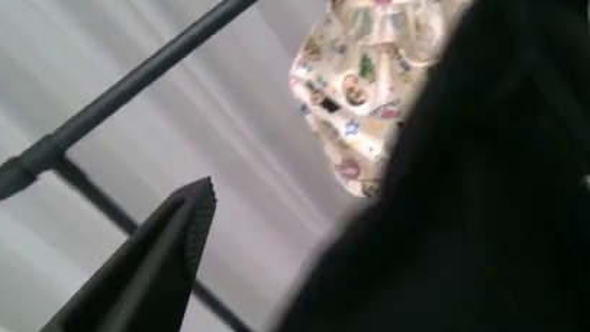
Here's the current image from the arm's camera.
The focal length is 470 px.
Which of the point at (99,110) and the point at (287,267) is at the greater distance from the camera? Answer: the point at (287,267)
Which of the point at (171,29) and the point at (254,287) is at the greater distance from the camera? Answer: the point at (254,287)
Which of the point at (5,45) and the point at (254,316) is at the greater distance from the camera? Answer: the point at (254,316)
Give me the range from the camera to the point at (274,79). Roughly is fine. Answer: approx. 1.4m
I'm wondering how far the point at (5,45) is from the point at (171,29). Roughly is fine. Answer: approx. 0.4m
